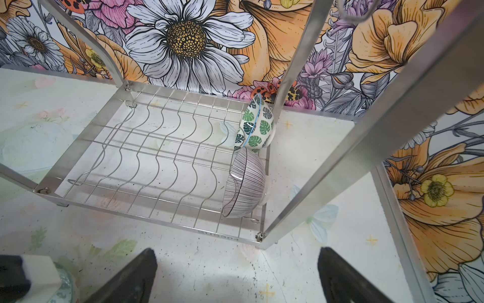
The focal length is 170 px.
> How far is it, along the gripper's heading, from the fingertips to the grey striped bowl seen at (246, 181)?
Approx. 13.1 cm.
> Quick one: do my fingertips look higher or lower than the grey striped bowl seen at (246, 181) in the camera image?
Lower.
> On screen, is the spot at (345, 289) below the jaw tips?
Yes.
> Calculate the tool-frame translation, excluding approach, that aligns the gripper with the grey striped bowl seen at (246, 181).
Right 1.5 cm; down 4.0 cm.
